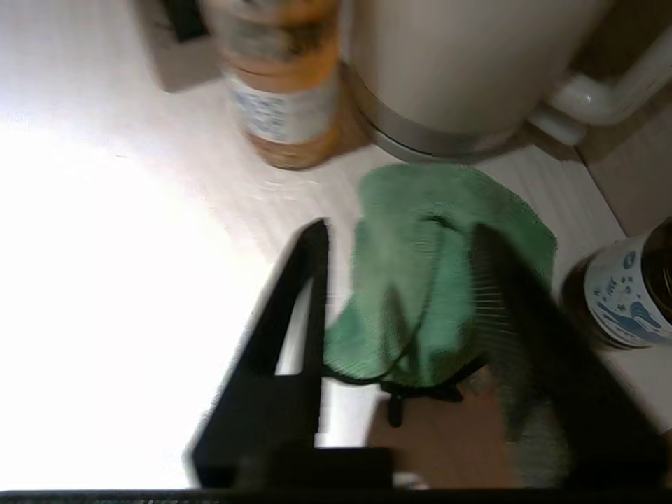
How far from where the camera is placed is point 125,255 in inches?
12.28

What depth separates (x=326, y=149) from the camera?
0.320 m

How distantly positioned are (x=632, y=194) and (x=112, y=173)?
36.0cm

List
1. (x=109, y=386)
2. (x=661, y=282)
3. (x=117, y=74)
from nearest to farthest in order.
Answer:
1. (x=661, y=282)
2. (x=109, y=386)
3. (x=117, y=74)

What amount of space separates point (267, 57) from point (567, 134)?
198 millimetres

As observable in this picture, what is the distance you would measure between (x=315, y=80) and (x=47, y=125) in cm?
21.7

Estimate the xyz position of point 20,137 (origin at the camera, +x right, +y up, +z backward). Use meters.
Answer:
(-0.224, 0.082, -0.335)

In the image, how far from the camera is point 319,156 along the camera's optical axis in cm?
32.1

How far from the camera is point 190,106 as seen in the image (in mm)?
345

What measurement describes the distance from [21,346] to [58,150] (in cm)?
13.8

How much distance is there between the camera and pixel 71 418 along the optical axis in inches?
11.11

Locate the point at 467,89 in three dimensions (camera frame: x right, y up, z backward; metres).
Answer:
(0.071, 0.088, -0.238)

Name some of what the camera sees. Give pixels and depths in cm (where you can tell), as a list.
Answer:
- cloth (421,279)
- white kettle (470,69): 22.4 cm

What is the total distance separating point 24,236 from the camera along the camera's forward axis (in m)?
0.314

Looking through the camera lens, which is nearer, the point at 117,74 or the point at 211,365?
the point at 211,365

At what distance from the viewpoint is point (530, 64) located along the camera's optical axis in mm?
225

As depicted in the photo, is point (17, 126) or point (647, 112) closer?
point (647, 112)

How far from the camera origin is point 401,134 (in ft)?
0.973
